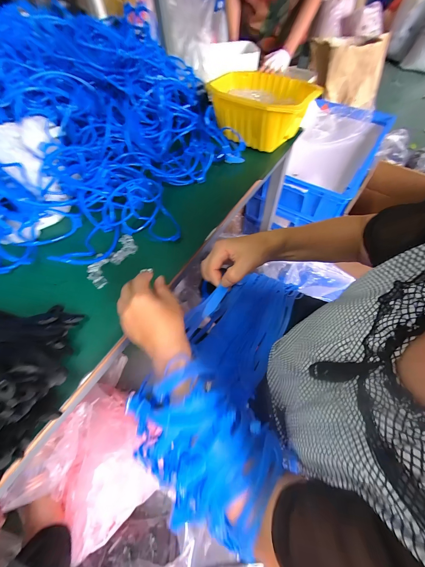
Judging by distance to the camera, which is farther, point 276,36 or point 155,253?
point 276,36

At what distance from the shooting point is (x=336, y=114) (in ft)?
3.389

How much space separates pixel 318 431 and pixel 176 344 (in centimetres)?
18.5

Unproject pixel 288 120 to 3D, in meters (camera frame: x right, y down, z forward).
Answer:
(0.173, -0.371, 0.496)

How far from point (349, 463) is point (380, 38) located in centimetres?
191.3

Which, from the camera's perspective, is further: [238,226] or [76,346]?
[238,226]

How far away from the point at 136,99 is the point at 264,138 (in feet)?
0.995

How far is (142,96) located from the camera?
0.482m

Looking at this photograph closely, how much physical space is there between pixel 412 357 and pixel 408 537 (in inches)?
4.46

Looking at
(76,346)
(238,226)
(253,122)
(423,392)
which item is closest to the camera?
(423,392)

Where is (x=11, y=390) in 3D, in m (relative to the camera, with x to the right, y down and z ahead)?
(-0.230, 0.122, 0.271)

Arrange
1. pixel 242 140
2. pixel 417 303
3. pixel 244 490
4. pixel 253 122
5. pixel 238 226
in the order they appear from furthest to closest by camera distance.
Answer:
1. pixel 238 226
2. pixel 242 140
3. pixel 253 122
4. pixel 244 490
5. pixel 417 303

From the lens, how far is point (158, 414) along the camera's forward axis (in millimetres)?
258

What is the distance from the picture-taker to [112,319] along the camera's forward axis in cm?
37.1

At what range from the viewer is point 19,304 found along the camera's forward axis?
0.395m

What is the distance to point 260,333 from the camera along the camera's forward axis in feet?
1.586

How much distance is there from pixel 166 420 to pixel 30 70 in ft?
2.226

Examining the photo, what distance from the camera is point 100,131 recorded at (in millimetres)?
515

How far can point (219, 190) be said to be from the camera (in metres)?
0.602

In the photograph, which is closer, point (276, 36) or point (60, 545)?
point (60, 545)

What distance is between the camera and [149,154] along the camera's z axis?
0.543m

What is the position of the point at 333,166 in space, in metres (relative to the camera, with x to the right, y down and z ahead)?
(0.571, -0.553, 1.037)

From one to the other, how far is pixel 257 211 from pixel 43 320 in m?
0.922
